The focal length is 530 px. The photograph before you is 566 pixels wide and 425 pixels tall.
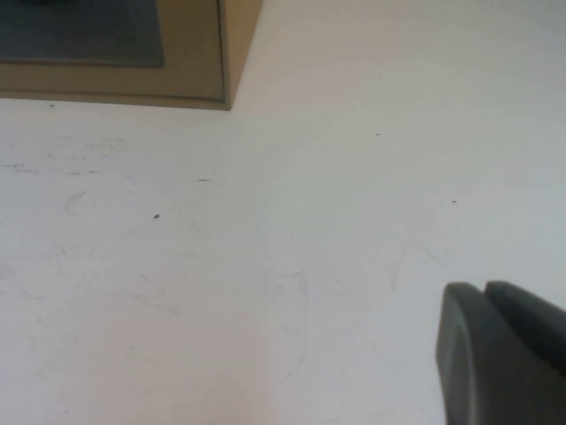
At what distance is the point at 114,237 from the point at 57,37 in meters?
0.187

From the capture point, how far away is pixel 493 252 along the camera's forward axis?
0.319m

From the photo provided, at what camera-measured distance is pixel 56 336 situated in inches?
10.80

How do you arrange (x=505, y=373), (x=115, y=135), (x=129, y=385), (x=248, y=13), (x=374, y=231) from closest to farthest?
1. (x=505, y=373)
2. (x=129, y=385)
3. (x=374, y=231)
4. (x=115, y=135)
5. (x=248, y=13)

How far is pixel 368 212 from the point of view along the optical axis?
1.139 ft

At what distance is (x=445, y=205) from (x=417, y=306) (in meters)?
0.091

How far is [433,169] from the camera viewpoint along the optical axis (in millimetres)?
381

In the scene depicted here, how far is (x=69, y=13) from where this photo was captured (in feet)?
1.319

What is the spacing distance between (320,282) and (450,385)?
19.3cm

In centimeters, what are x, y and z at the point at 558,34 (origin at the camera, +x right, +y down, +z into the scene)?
(29.5, -19.3, 56.1)

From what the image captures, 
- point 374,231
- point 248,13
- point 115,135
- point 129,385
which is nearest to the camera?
point 129,385

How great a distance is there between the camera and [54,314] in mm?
285

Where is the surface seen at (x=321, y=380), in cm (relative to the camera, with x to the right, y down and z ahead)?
(2.2, 7.7, 25.5)

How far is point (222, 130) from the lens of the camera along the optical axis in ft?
1.382

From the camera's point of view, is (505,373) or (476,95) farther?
(476,95)

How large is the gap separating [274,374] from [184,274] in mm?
83

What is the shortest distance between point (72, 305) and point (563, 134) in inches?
14.62

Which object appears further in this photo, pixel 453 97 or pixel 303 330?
pixel 453 97

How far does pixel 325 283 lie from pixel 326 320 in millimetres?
26

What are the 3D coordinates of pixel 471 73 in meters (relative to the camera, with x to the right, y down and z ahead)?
(0.179, -0.132, 0.493)

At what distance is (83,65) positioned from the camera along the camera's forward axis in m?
0.430

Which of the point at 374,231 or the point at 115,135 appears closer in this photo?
the point at 374,231

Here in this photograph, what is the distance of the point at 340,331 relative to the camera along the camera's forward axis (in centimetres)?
27.6
